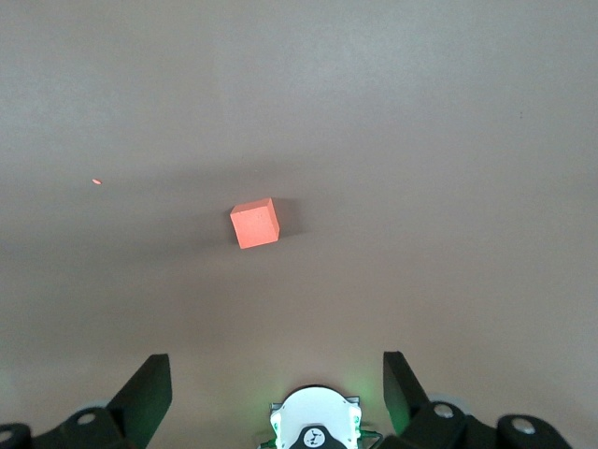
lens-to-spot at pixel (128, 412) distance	11.4 cm.
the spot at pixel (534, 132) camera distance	58.0 cm.
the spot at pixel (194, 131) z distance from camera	58.8 cm.
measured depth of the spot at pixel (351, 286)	67.3 cm.
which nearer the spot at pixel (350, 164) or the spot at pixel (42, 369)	The spot at pixel (350, 164).
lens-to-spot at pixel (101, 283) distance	67.8 cm.
